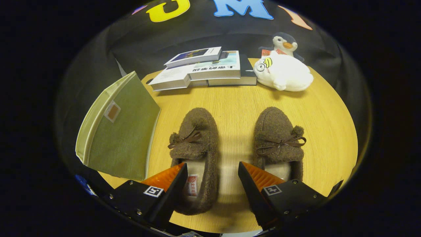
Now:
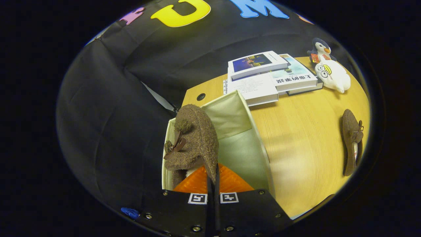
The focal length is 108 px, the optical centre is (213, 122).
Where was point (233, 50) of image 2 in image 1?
[191, 45]
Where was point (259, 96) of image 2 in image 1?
[166, 81]
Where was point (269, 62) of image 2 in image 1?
[202, 54]
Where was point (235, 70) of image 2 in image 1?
[172, 60]
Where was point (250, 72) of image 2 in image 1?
[181, 62]
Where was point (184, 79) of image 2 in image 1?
[147, 65]
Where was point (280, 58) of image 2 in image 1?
[216, 51]
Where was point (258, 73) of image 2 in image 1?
[188, 63]
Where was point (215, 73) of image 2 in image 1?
hidden
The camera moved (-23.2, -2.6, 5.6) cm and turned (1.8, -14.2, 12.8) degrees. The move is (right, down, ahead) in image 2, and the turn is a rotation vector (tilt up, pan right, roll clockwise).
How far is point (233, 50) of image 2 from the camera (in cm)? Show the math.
Match in image 1: (191, 45)
Lens distortion: too large to triangulate
Estimated depth ≈ 49.1 cm
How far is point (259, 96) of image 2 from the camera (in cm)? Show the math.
Match in image 1: (166, 81)
Lens distortion: too large to triangulate
Estimated depth ≈ 28.8 cm
